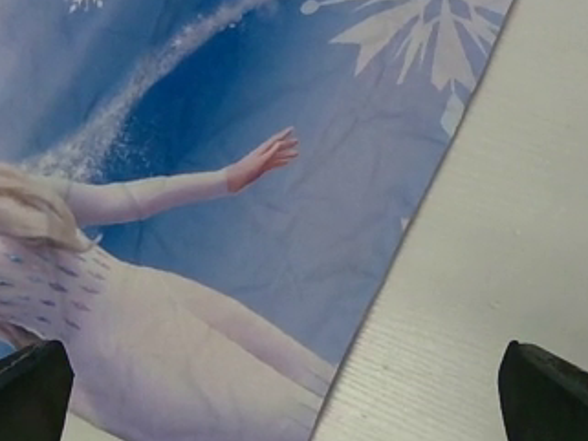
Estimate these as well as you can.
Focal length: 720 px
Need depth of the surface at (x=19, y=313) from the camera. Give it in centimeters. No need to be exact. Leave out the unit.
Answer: 40
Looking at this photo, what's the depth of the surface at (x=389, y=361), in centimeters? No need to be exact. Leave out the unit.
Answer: 35
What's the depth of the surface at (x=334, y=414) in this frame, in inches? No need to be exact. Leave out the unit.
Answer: 14
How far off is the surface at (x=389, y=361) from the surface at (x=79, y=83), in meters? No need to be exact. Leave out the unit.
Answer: 0.25
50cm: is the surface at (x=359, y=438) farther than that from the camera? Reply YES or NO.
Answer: NO
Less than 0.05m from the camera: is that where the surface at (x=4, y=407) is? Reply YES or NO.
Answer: NO
